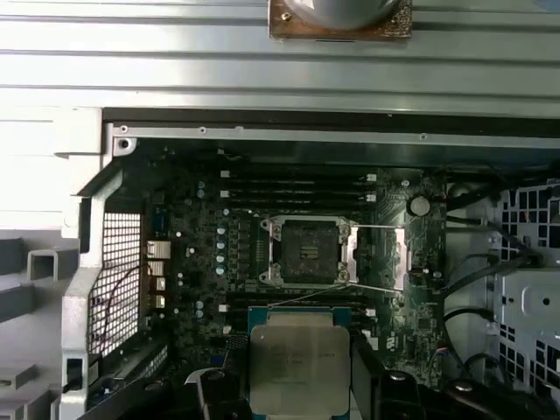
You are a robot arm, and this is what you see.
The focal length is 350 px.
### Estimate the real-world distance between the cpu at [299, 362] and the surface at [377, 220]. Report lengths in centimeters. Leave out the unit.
24.1

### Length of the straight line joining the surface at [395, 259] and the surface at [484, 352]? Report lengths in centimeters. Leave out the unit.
14.6

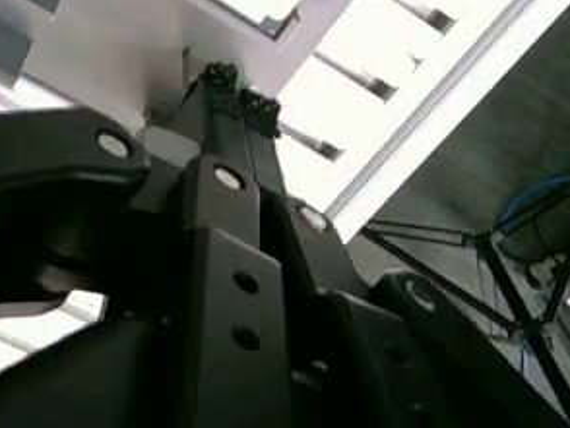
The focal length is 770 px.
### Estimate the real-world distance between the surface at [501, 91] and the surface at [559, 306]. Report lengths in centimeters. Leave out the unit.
38.0

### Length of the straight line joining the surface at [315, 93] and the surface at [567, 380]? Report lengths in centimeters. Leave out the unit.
90.5

